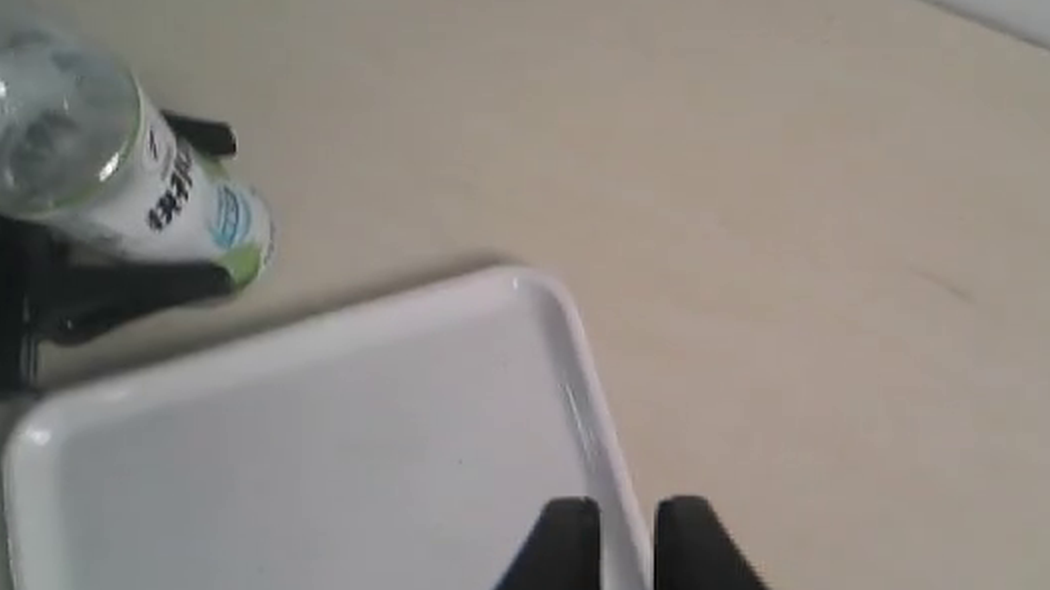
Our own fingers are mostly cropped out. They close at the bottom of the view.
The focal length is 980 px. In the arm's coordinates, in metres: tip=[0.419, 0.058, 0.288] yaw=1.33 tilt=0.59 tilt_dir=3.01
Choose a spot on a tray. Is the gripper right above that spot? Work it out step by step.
Tray: pixel (283, 515)
Spot straight below the gripper: (653, 543)
Error right in the image ≈ -0.162 m
Error up in the image ≈ 0.010 m
Image right, in the arm's axes = (cos(yaw), sin(yaw)) = (cos(1.33), sin(1.33)) = (0.238, 0.971)
Image up, in the arm's axes = (-sin(yaw), cos(yaw)) = (-0.971, 0.238)
Move = error right × image right + error up × image up = -0.162 × (0.238, 0.971) + 0.010 × (-0.971, 0.238) = (-0.048, -0.155) m
Target = tip + move = (0.419, 0.058) + (-0.048, -0.155) = (0.371, -0.097) m
Distance to move = √((-0.048)² + (-0.155)²) = 0.162 m
Lined up (within 0.02 m)? 0.162 ≥ 0.02, so no
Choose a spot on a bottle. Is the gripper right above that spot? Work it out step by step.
Bottle: pixel (161, 197)
Spot straight below the gripper: (653, 543)
Error right in the image ≈ -0.179 m
Error up in the image ≈ 0.121 m
Image right, in the arm's axes = (cos(yaw), sin(yaw)) = (cos(1.33), sin(1.33)) = (0.238, 0.971)
Image up, in the arm's axes = (-sin(yaw), cos(yaw)) = (-0.971, 0.238)
Move = error right × image right + error up × image up = -0.179 × (0.238, 0.971) + 0.121 × (-0.971, 0.238) = (-0.160, -0.145) m
Target = tip + move = (0.419, 0.058) + (-0.160, -0.145) = (0.259, -0.087) m
Distance to move = √((-0.160)² + (-0.145)²) = 0.216 m
Lined up (within 0.02 m)? 0.216 ≥ 0.02, so no
